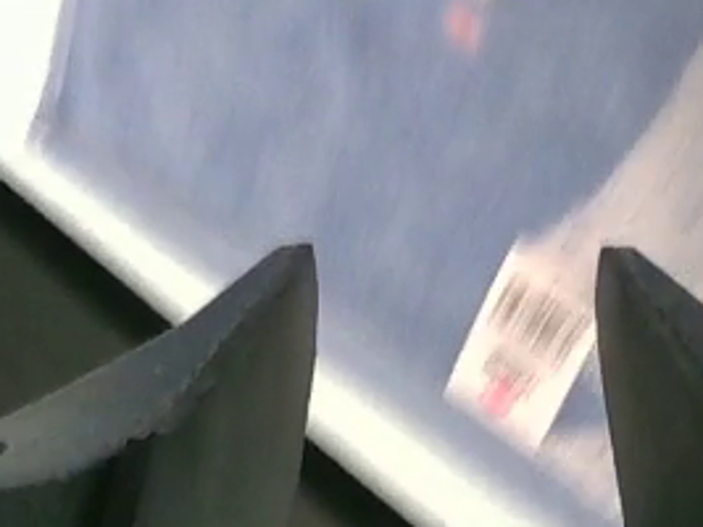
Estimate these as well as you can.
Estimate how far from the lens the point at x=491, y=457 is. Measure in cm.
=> 29.3
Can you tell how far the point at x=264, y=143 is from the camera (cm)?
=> 30.4
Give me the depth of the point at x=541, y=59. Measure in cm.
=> 24.4
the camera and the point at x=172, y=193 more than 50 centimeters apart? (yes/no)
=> no
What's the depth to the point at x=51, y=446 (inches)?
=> 2.9
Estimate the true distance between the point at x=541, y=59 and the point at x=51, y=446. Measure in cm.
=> 19.3
